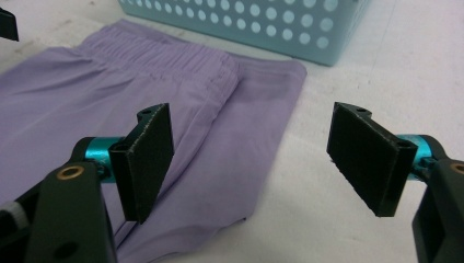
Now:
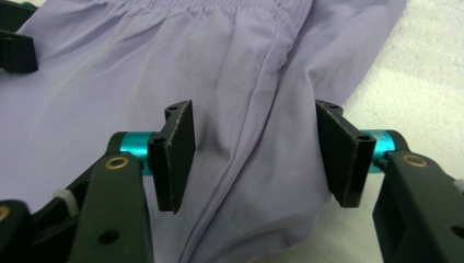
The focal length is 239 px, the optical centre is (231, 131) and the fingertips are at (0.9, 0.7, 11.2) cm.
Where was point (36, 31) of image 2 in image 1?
[26, 70]
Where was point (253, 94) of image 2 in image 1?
[183, 136]
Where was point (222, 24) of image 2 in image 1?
[171, 88]
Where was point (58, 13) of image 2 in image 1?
[50, 60]
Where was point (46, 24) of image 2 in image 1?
[37, 66]
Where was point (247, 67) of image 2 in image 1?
[182, 118]
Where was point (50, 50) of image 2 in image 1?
[33, 86]
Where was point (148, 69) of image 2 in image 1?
[112, 114]
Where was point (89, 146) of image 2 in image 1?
[51, 167]
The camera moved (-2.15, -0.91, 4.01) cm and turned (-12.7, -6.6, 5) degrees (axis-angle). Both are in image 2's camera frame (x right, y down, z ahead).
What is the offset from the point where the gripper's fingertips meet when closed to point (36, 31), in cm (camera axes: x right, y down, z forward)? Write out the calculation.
In image 1: (26, 70)
Lens distortion: small, but the point shifts too little to triangulate reliably
Depth by eye ≈ 15.9 cm
Right of the camera = (x - centre x) × depth / focal length = (36 - 231) × 15.9 / 239 = -13.0 cm
Down from the camera = (y - centre y) × depth / focal length = (31 - 131) × 15.9 / 239 = -6.7 cm
From the fingertips = (right, down, depth) - fingertips = (-13.0, -6.7, 15.9) - (0.9, 0.7, 11.2) = (-13.9, -7.4, 4.7) cm
Between the fingers? no
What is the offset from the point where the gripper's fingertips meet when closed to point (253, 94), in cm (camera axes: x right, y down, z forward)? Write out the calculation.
In image 1: (183, 136)
Lens distortion: small
With the camera's turn undone = (183, 136) rotated by (12.7, 6.6, -5) degrees = (209, 86)
Parallax in x = 209 - 253 = -44 px
Pixels from centre = 209 - 231 = -22 px
Depth = (focal length × move right - pixels from centre × move ahead) / parallax = (239 × (-2.15) - (-22) × 4.01) / (-44) = (-513.85 - (-88.22)) / (-44) = -425.63 / (-44) = 9.7 cm
Right of the camera = (x - centre x) × depth / focal length = (253 - 231) × 9.7 / 239 = 0.9 cm
Down from the camera = (y - centre y) × depth / focal length = (94 - 131) × 9.7 / 239 = -1.5 cm
From the fingertips = (right, down, depth) - fingertips = (0.9, -1.5, 9.7) - (0.9, 0.7, 11.2) = (0.0, -2.2, -1.5) cm
Between the fingers? no
